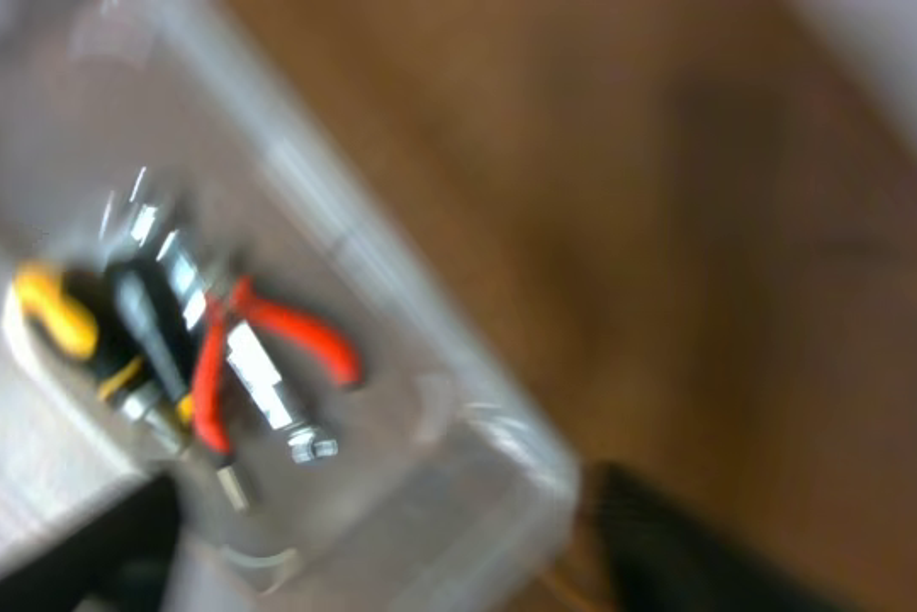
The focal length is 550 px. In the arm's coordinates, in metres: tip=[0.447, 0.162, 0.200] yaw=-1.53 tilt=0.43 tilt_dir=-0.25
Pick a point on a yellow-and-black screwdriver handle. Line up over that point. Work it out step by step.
Yellow-and-black screwdriver handle: pixel (65, 300)
Spot straight below the gripper: (339, 362)
Gap right in the picture ≈ -0.132 m
Gap up in the picture ≈ 0.032 m
Picture right, in the arm's axes = (cos(yaw), sin(yaw)) = (cos(-1.53), sin(-1.53)) = (0.041, -0.999)
Picture up, in the arm's axes = (-sin(yaw), cos(yaw)) = (0.999, 0.041)
Move = gap right * picture right + gap up * picture up = -0.132 * (0.041, -0.999) + 0.032 * (0.999, 0.041) = (0.027, 0.133) m
New position = tip + move = (0.447, 0.162) + (0.027, 0.133) = (0.474, 0.295) m
Length of the move = sqrt(0.027^2 + 0.133^2) = 0.136 m
Already lined up (within 0.02 m)? 0.136 >= 0.02, so no
